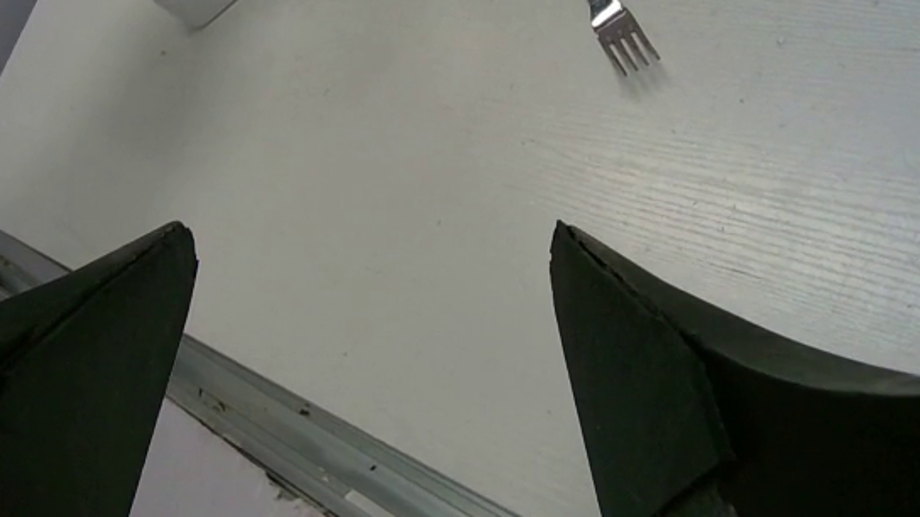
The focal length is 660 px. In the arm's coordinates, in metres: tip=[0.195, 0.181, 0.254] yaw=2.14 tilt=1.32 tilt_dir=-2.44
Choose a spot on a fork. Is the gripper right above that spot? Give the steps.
Fork: pixel (619, 32)
Spot straight below the gripper: (605, 355)
Gap right in the image: about 0.031 m
Gap up in the image: about 0.188 m
Image right, in the arm's axes = (cos(yaw), sin(yaw)) = (cos(2.14), sin(2.14)) = (-0.539, 0.842)
Image up, in the arm's axes = (-sin(yaw), cos(yaw)) = (-0.842, -0.539)
Move = gap right * image right + gap up * image up = 0.031 * (-0.539, 0.842) + 0.188 * (-0.842, -0.539) = (-0.175, -0.075) m
Goal = tip + move = (0.195, 0.181) + (-0.175, -0.075) = (0.020, 0.106) m
Length of the move = sqrt((-0.175)^2 + (-0.075)^2) = 0.190 m
Lined up (within 0.02 m)? 0.190 >= 0.02, so no
